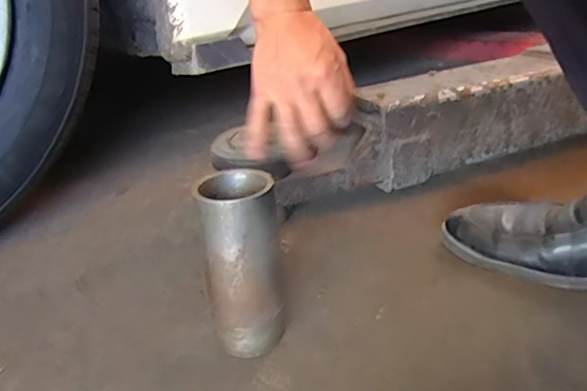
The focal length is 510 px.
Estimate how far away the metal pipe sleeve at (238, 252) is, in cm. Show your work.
Endpoints: (230, 169), (261, 355)
Real size ≈ 13.9 cm
Size in pixels = √((261 − 230)² + (355 − 169)²) = 189 px
Depth = focal length × real size / size in pixels = 510 × 13.9 / 189 = 37.5 cm
